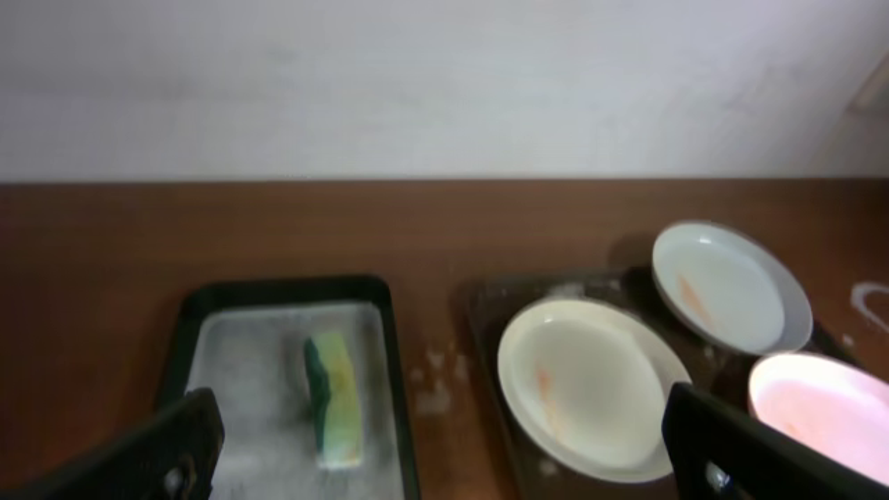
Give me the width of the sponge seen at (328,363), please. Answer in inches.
That'd be about 1.4 inches.
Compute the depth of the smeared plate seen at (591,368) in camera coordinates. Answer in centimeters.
Somewhere near 44.4 centimeters.
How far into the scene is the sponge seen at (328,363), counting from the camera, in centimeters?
Roughly 35.9 centimeters.
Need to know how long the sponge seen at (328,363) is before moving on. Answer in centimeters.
Approximately 10.6 centimeters.
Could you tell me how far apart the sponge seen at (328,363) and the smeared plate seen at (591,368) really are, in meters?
0.253 meters or so.
